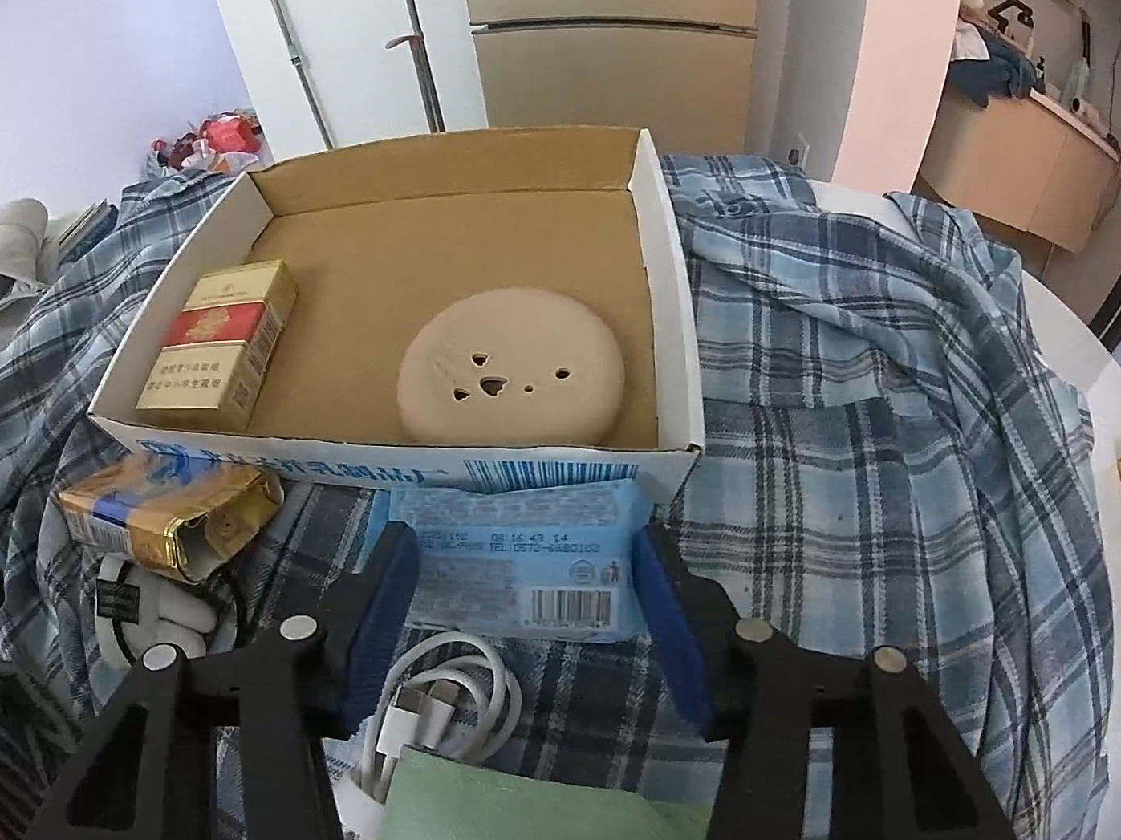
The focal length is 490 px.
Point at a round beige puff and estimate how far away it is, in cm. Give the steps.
Position in the image: (514, 365)
Opposite edges: (401, 367), (623, 367)
Size in pixels = 623 - 401 = 222 px
Actual size ~ 7.9 cm
Depth = focal length * actual size / size in pixels = 490 * 7.9 / 222 = 17.4 cm
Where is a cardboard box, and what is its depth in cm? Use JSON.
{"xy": [390, 231], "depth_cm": 24.7}
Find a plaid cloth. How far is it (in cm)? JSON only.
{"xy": [893, 480], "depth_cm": 14.1}
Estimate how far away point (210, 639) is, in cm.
13.3
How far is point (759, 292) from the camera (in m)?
0.206
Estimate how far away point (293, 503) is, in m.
0.166
